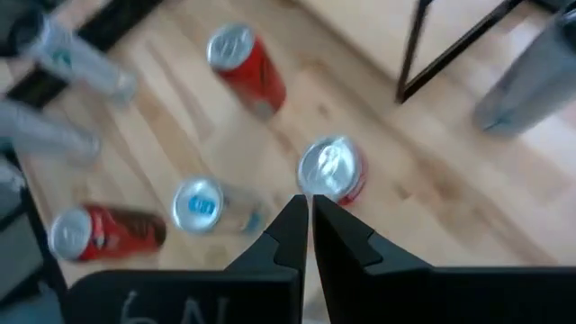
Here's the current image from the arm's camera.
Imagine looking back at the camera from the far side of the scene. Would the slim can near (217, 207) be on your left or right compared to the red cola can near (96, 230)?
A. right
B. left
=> B
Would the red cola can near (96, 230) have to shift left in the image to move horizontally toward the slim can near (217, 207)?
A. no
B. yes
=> A
